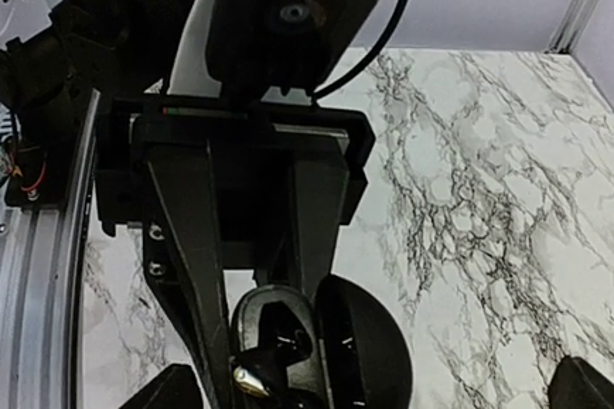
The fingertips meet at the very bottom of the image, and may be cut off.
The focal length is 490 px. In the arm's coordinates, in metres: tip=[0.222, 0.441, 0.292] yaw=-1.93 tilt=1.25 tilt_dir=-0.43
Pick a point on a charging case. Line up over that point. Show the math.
Charging case: at (358, 370)
Going straight down, the gripper lands at: (372, 400)
Error right in the picture ≈ -0.002 m
Error up in the picture ≈ 0.007 m
Picture right, in the arm's axes = (cos(yaw), sin(yaw)) = (cos(-1.93), sin(-1.93)) = (-0.352, -0.936)
Picture up, in the arm's axes = (-sin(yaw), cos(yaw)) = (0.936, -0.352)
Move = error right * picture right + error up * picture up = -0.002 * (-0.352, -0.936) + 0.007 * (0.936, -0.352) = (0.007, -0.001) m
Target = tip + move = (0.222, 0.441) + (0.007, -0.001) = (0.229, 0.440) m
Length of the move = sqrt(0.007^2 + (-0.001)^2) = 0.007 m
Lined up to begin with (within 0.02 m)? 0.007 < 0.02, so yes
